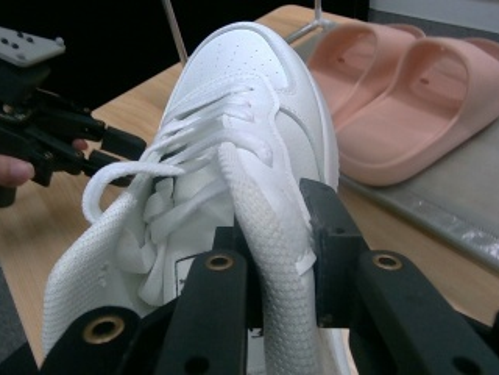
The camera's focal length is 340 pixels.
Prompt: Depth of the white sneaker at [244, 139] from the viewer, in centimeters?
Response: around 9.8 cm

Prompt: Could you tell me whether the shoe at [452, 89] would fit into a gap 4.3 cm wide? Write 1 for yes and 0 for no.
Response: 0

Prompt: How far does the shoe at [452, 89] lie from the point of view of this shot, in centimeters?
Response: around 37.4 cm

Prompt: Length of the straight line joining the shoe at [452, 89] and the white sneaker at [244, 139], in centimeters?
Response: around 36.8 cm

